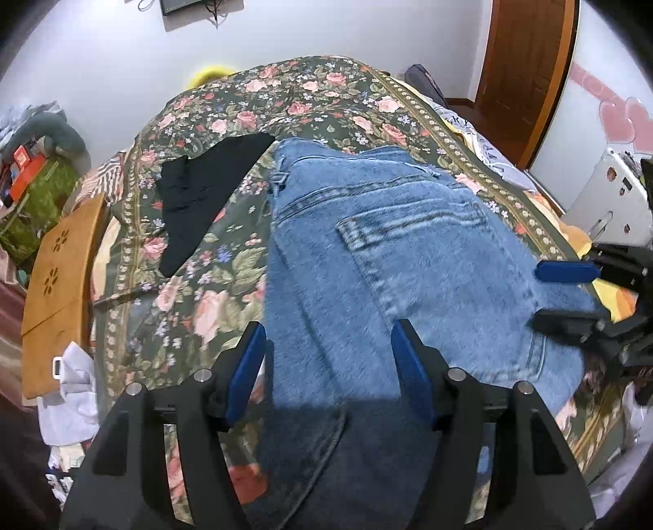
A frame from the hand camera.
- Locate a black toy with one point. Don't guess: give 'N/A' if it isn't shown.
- N/A
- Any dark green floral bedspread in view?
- Yep
